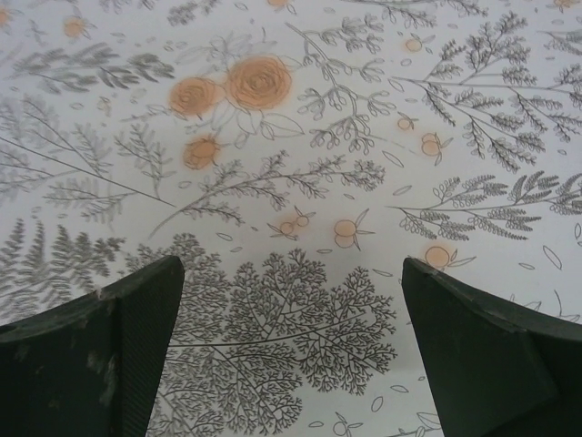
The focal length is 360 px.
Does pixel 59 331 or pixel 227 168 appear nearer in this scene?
pixel 59 331

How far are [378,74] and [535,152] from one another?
9.6 centimetres

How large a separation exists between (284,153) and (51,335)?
154 mm

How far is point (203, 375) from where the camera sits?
171 mm

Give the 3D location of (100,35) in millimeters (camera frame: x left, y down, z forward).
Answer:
(126, -123, 237)

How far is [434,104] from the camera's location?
203 mm

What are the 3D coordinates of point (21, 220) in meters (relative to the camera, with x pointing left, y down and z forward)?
(0.153, 0.001, 0.202)

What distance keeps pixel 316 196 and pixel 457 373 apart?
4.48 inches

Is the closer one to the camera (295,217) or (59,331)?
(59,331)

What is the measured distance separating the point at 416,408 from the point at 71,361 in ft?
0.48

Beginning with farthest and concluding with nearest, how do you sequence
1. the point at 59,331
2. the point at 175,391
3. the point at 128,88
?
the point at 128,88 → the point at 175,391 → the point at 59,331

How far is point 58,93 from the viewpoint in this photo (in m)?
0.23

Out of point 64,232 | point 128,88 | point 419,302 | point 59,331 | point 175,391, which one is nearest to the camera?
point 59,331

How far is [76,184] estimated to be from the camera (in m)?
0.21

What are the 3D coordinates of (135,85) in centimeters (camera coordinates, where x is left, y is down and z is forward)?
(9.6, -8.5, 22.3)

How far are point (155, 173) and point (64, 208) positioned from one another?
56mm

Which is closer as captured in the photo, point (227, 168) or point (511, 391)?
point (511, 391)

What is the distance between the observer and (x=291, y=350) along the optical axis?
171 millimetres

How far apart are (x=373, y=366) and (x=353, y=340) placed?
0.57 inches

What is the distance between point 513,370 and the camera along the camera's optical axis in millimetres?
74

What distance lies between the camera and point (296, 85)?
0.701 ft

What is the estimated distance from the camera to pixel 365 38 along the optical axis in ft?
0.72

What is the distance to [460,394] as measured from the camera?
0.10 meters
